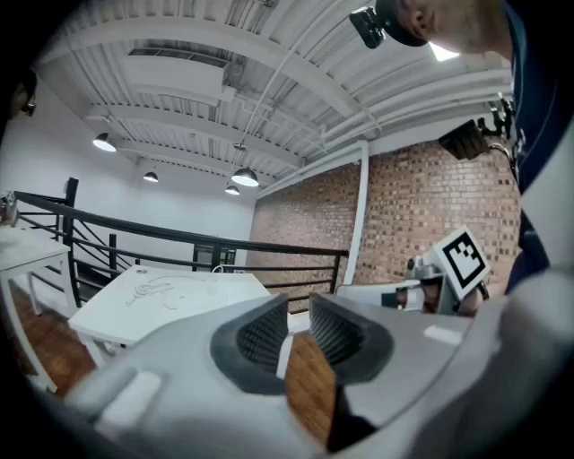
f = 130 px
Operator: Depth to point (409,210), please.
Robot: 3.7 feet.
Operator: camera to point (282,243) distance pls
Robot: 10.6 feet.
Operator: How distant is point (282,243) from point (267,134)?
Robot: 8.0 feet.
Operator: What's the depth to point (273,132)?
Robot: 7.4 feet.
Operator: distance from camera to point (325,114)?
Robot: 5.2 feet.
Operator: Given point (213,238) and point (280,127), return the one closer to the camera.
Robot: Point (213,238).
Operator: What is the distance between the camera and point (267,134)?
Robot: 7.7 feet.
